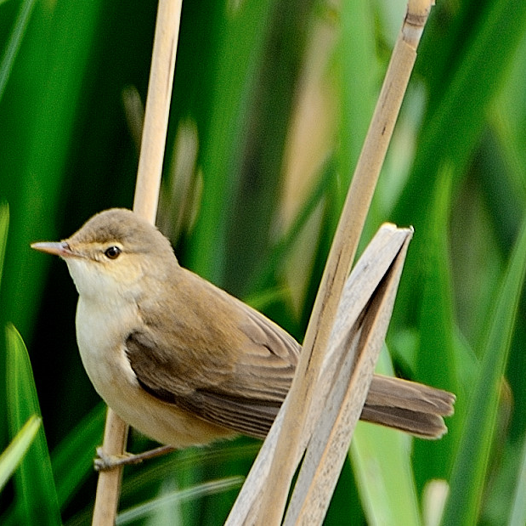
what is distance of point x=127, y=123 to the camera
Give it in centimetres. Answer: About 48.2 centimeters
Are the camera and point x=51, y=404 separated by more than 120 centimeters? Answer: Nope
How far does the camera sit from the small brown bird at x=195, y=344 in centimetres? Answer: About 47.4 centimeters
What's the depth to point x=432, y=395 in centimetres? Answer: About 41.0 centimeters
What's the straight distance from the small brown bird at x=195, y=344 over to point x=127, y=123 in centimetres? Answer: About 7.4 centimeters
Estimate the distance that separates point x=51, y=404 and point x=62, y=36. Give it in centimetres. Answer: About 11.5 centimeters
